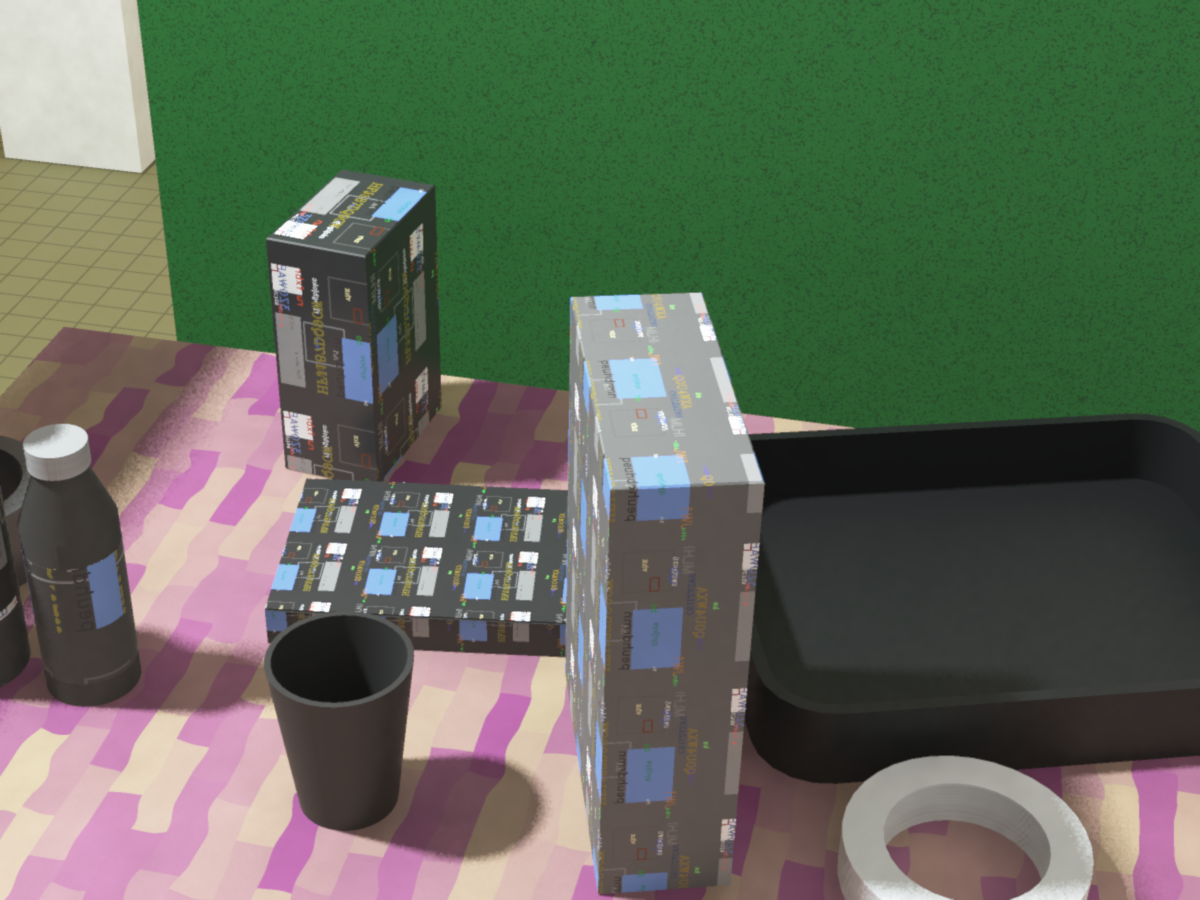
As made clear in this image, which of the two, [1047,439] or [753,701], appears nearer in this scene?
[753,701]

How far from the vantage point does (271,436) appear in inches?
46.21

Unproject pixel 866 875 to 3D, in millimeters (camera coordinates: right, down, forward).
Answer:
(119, 191, 841)

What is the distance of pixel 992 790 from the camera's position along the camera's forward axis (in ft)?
2.92

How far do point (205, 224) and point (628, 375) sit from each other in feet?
2.39

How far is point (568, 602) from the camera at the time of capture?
949mm

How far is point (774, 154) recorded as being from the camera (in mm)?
1318

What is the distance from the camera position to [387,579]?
1.02 metres

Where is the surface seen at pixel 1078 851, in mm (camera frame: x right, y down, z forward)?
(218, 183, 856)

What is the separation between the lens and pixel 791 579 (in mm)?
1057

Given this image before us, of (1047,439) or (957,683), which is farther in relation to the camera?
(1047,439)

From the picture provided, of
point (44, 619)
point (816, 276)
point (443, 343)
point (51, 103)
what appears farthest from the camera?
point (51, 103)

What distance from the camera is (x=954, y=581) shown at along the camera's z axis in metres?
1.06

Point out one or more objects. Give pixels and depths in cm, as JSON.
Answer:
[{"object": "box", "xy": [356, 325], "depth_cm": 106.9}, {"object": "bottle", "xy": [76, 572], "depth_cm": 91.4}]

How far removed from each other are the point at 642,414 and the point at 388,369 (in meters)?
0.36

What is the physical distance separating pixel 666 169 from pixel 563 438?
262mm

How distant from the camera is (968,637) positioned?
1.02 m

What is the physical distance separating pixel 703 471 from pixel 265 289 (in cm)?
79.3
